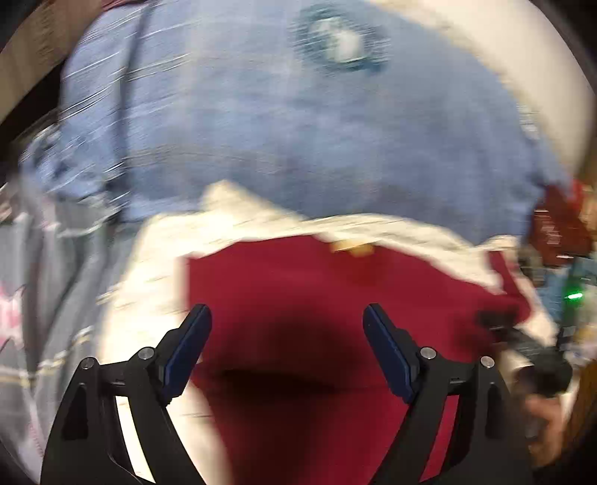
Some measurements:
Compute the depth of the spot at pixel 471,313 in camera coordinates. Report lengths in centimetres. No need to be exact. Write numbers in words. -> twenty-four centimetres
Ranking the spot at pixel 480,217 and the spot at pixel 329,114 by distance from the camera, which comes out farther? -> the spot at pixel 480,217
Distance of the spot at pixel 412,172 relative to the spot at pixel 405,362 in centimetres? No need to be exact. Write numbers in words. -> thirty-six centimetres
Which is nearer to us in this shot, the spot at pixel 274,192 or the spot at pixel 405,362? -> the spot at pixel 405,362
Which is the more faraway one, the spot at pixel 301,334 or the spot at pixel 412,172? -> the spot at pixel 412,172
